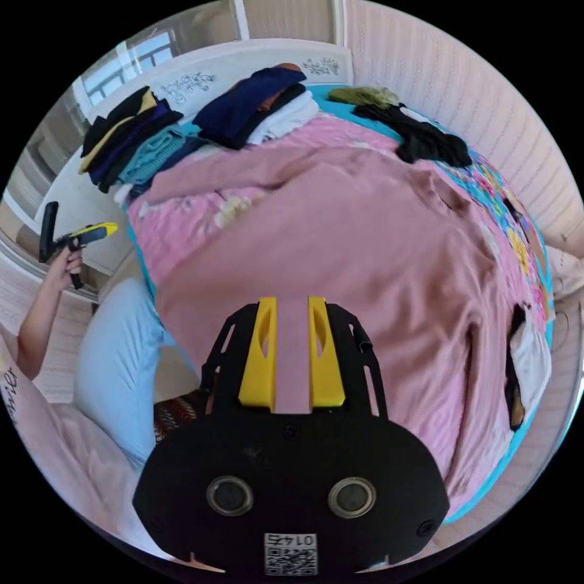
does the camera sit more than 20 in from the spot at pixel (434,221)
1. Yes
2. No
2
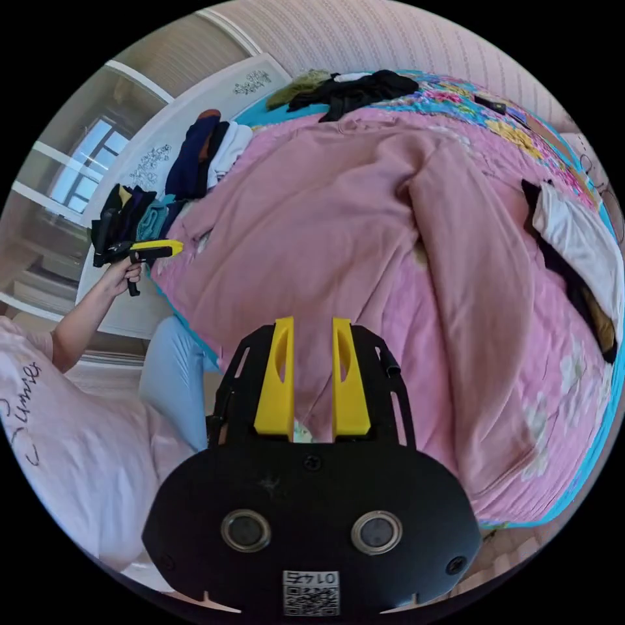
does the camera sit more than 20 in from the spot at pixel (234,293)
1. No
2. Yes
1
